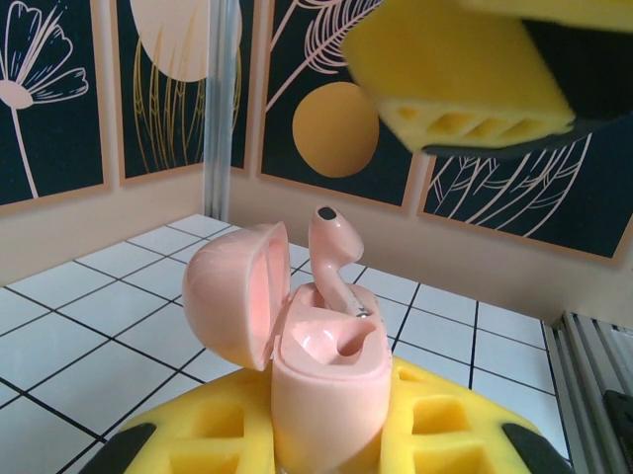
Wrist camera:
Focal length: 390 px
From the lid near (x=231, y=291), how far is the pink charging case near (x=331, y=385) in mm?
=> 25mm
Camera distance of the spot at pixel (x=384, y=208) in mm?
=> 757mm
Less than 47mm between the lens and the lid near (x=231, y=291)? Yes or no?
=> no
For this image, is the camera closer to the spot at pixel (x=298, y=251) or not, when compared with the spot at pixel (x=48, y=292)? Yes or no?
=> no
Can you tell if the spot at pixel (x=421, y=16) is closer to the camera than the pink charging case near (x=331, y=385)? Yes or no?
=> no
